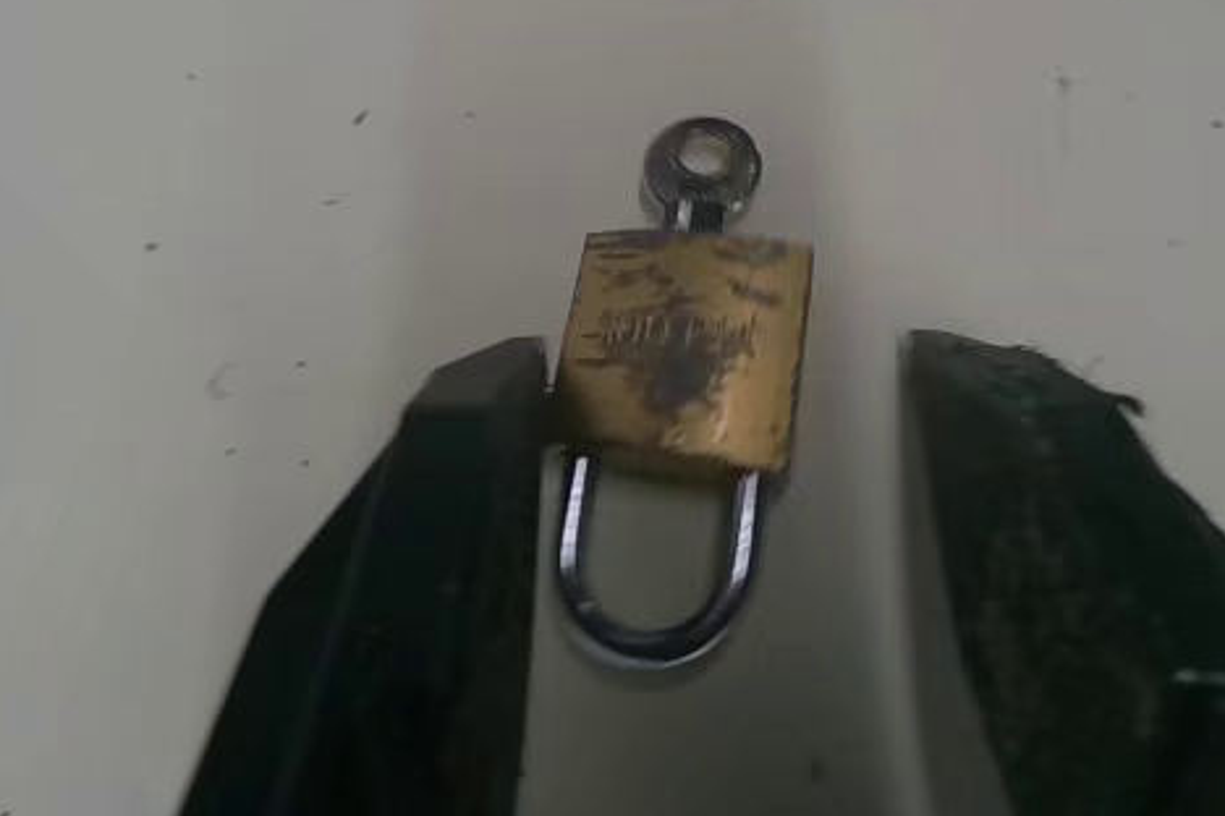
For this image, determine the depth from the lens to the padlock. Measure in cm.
about 9.6cm
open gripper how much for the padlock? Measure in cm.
about 2.3cm
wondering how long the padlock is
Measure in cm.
about 5.7cm
